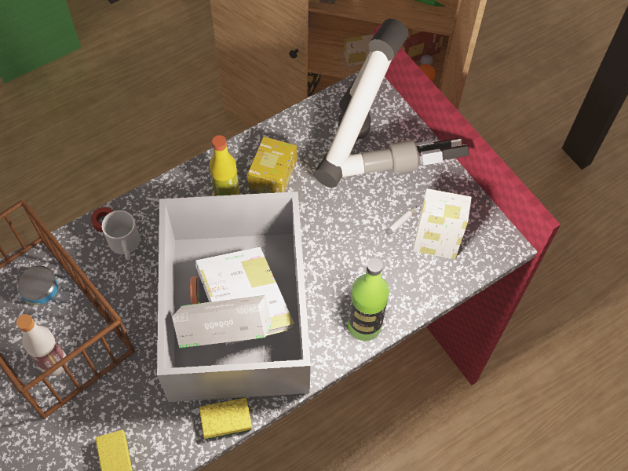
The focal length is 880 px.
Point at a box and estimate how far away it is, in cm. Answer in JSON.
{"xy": [222, 321], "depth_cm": 176.4}
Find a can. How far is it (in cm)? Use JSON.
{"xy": [37, 285], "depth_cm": 196.0}
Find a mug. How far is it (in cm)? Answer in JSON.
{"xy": [121, 232], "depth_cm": 206.1}
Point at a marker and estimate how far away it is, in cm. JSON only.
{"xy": [400, 221], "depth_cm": 207.2}
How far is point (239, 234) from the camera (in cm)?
205.1
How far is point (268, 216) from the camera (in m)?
1.986
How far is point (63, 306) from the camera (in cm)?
197.4
